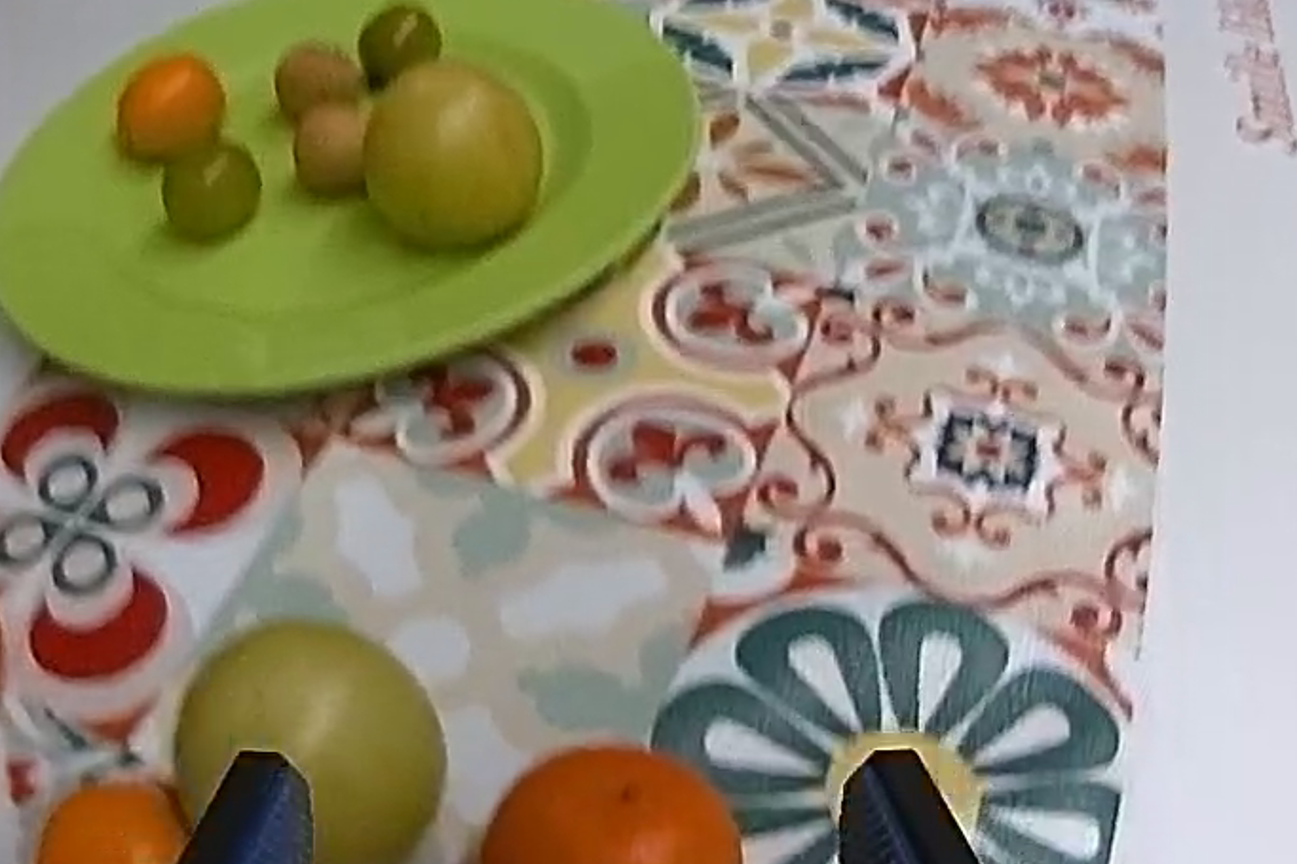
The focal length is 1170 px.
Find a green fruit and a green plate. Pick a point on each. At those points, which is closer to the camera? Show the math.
Green fruit: pixel (299, 692), depth ≈ 18.3 cm
Green plate: pixel (310, 297), depth ≈ 30.6 cm
Comparison: 18.3 < 30.6
Closer: green fruit
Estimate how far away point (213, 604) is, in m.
0.247
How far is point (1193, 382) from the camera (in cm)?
27.2
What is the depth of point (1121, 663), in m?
0.221
